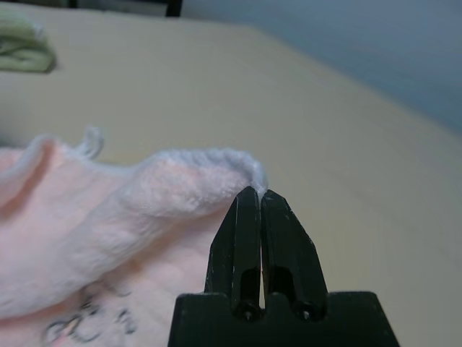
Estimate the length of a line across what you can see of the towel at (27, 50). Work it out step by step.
Actual span ≈ 6.4 cm
Opposite edges: (27, 19), (27, 71)
Span in pixels = 71 - 19 = 52 px
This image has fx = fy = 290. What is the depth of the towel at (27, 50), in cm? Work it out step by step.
Distance from the camera = focal length × actual span / span in pixels = 290 × 6.4 / 52 = 35.7 cm
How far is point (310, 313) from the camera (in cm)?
6.9
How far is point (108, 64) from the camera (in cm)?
45.6
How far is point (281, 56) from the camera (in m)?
0.863
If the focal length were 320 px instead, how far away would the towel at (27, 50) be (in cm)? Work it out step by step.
Distance from the camera = focal length × actual span / span in pixels = 320 × 6.4 / 52 = 39.4 cm
